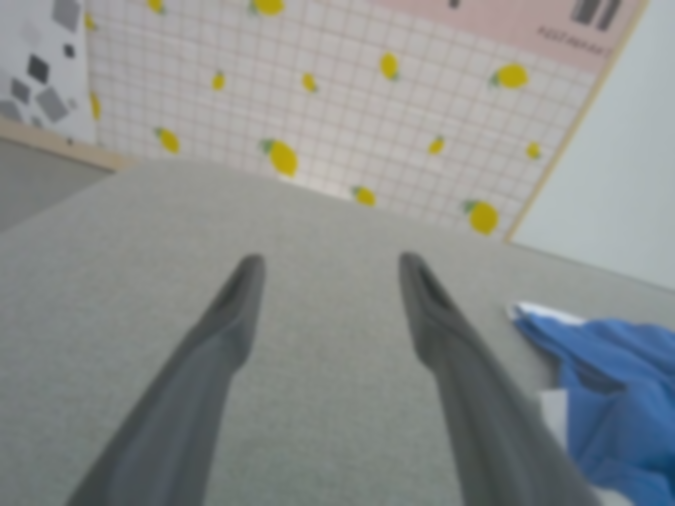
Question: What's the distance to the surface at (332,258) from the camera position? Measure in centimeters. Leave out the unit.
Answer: 32.2

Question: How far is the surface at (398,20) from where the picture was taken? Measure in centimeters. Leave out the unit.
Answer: 74.0

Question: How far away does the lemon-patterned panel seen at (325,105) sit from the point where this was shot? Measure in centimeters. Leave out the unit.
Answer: 85.0

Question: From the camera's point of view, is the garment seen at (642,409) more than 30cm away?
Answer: No.

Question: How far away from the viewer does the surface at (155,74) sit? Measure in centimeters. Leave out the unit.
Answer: 84.0

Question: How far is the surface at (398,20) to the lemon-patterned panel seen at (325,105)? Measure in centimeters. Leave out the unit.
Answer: 24.4

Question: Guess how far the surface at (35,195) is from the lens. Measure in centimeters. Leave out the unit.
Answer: 84.1

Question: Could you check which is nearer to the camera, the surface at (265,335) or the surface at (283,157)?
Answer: surface at (265,335)

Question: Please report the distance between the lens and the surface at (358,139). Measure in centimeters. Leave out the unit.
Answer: 88.8

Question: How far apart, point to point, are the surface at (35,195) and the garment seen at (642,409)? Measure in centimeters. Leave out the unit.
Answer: 119.2

